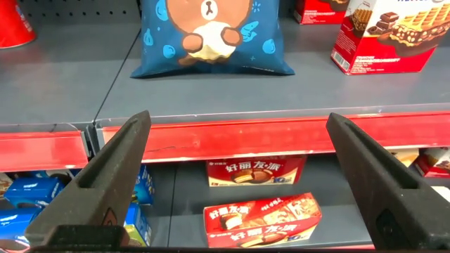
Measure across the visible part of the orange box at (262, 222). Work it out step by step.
Physical size ≈ 24.8 cm
Edges: (206, 230), (321, 215)
Apparent size = √((321 − 206)² + (230 − 215)²) = 116 px
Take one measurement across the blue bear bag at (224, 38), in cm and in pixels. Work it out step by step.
Physical size ≈ 17.4 cm
Edges: (140, 38), (282, 38)
Apparent size = 282 − 140 = 142 px
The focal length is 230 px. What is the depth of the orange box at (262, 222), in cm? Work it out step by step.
Depth = focal length × physical size / apparent size = 230 × 24.8 / 116 = 49.2 cm
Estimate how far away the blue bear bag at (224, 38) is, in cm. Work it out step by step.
Depth = focal length × physical size / apparent size = 230 × 17.4 / 142 = 28.2 cm
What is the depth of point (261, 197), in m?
0.649
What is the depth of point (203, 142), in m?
0.245
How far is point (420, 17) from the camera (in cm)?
26.2
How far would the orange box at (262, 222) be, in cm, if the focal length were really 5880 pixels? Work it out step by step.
Depth = focal length × physical size / apparent size = 5880 × 24.8 / 116 = 1257.1 cm
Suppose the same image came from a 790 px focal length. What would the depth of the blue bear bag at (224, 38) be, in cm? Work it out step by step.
Depth = focal length × physical size / apparent size = 790 × 17.4 / 142 = 96.8 cm
